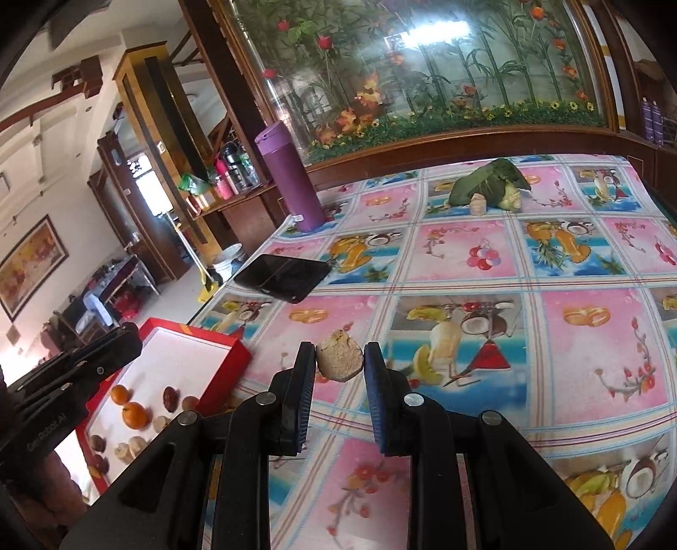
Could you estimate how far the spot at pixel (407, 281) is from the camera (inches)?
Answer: About 11.0 in.
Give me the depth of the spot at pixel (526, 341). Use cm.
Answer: Around 16.2 cm.
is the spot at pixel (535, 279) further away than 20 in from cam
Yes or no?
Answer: No
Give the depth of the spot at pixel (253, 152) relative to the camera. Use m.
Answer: 1.418 m from the camera.
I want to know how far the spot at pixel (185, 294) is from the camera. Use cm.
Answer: Looks like 267.1 cm.
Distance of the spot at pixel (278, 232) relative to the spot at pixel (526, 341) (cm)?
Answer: Somewhere around 48.7 cm.
